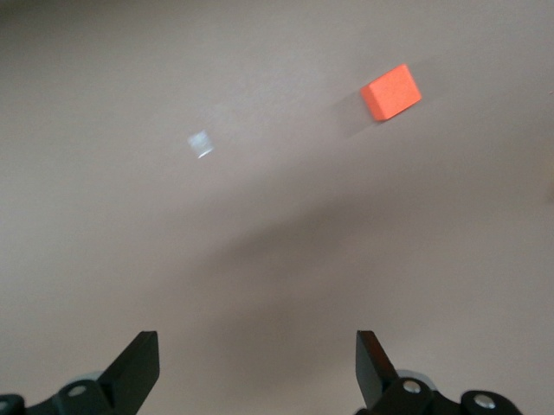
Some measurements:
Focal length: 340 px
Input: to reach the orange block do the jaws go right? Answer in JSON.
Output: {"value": true}
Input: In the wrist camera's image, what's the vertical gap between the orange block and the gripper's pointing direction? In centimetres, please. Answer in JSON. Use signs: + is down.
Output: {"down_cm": -18.6}
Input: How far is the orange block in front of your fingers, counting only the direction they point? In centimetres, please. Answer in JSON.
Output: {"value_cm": 26.7}
